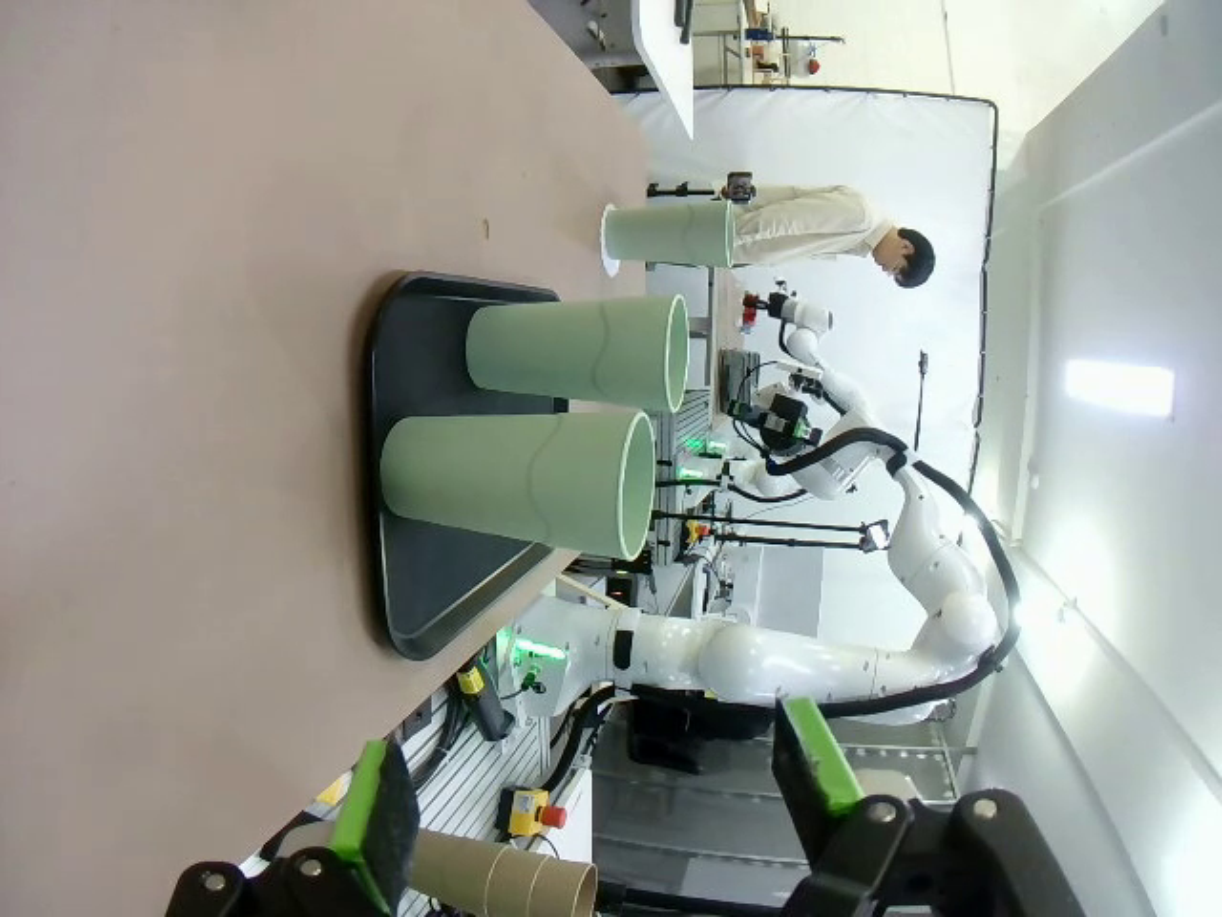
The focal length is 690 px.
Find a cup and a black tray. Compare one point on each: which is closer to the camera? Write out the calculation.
Cup: pixel (617, 352), depth ≈ 44.6 cm
Black tray: pixel (440, 574), depth ≈ 50.0 cm
Depths: 44.6 < 50.0
Closer to the camera: cup
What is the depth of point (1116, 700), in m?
2.553
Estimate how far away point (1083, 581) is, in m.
3.060
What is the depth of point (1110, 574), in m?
2.808
